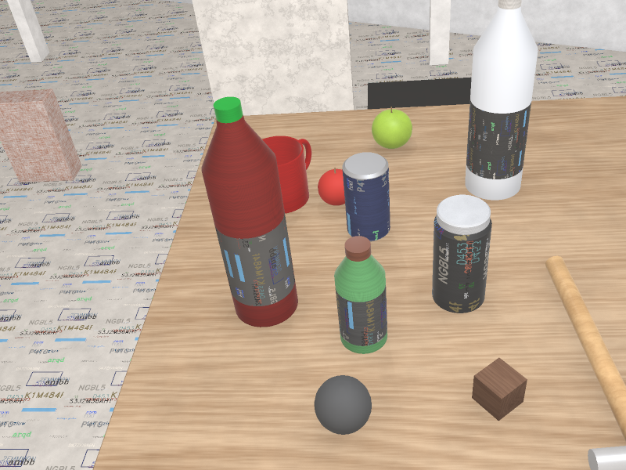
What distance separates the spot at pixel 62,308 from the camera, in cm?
The camera is 225.0 cm from the spot at pixel 62,308.
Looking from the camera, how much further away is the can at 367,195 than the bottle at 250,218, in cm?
Looks like 17.0 cm.
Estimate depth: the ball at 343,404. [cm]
Roughly 71.2 cm.
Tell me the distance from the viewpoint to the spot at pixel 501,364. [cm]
Maybe 75.4 cm.
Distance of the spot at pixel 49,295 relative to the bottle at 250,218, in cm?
Roughly 176.2 cm in a straight line.
